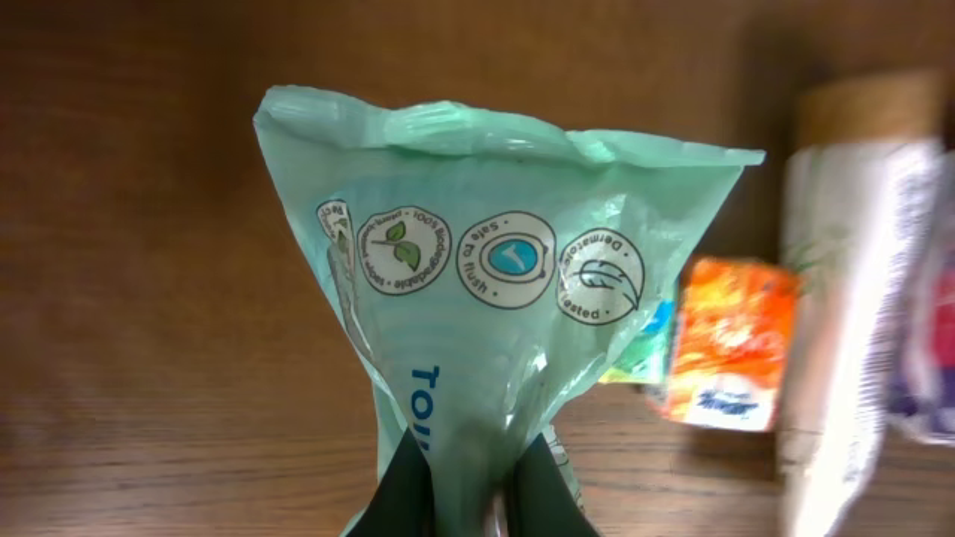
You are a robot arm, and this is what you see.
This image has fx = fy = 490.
To get rid of the tan cap at column 881, row 106 with a single half-width crop, which side should I cut away, left or right?
A. left B. right

B

With x counting up from the image's left edge, would assigning the teal wipes pack at column 499, row 231's x to the orange packet at column 737, row 305 by mistake give an x that is too large or too small?
A. too small B. too large

A

Shifting the orange packet at column 737, row 305 which way, left or right in the camera view, would widen the horizontal gap between it and the teal wipes pack at column 499, row 231?
A. left B. right

B

